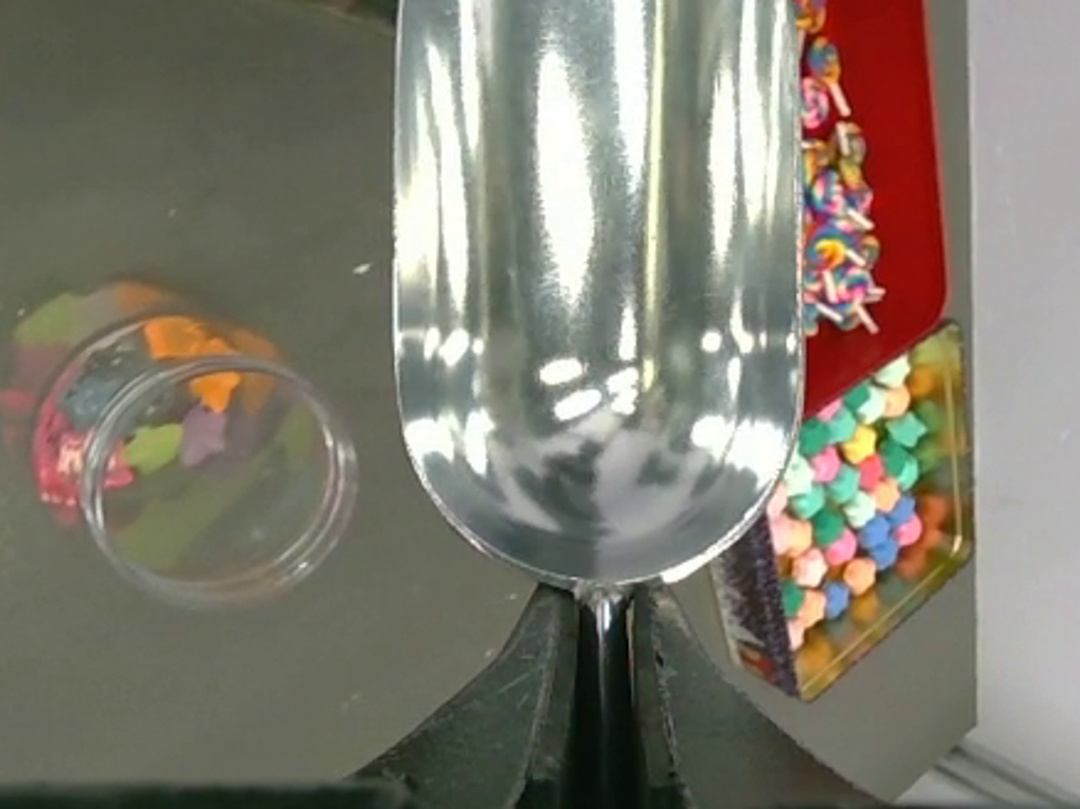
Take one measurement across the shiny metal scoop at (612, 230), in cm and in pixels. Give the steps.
True size ≈ 5.0 cm
Edge pixels: (398, 230), (797, 230)
Apparent size = 797 - 398 = 399 px
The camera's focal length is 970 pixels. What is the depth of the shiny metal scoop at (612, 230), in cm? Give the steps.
Distance = focal length · true size / apparent size = 970 · 5.0 / 399 = 12.2 cm
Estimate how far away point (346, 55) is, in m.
0.346
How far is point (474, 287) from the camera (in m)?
0.119
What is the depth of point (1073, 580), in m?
0.674
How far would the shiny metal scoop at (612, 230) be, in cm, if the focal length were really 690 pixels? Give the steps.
Distance = focal length · true size / apparent size = 690 · 5.0 / 399 = 8.6 cm
